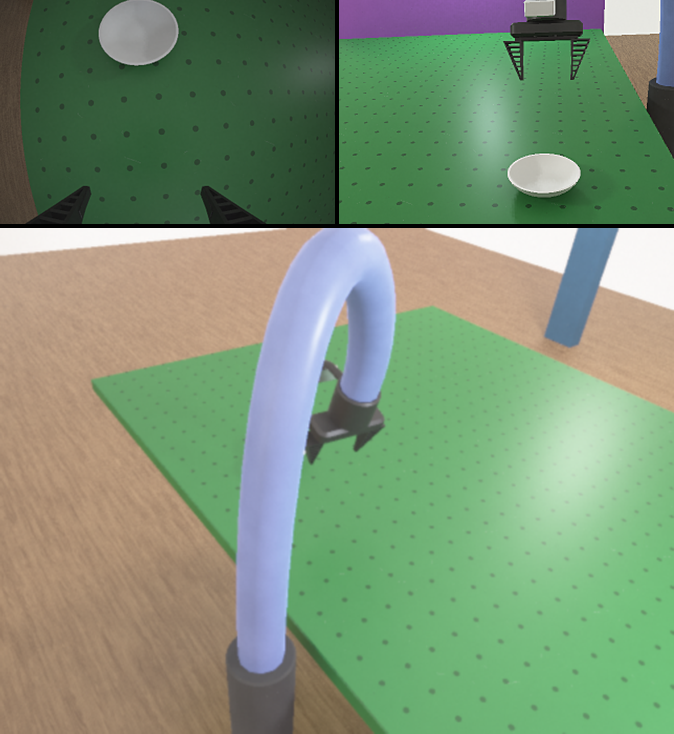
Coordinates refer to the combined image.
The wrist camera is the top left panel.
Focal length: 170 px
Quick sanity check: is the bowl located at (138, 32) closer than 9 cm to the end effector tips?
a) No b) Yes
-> a
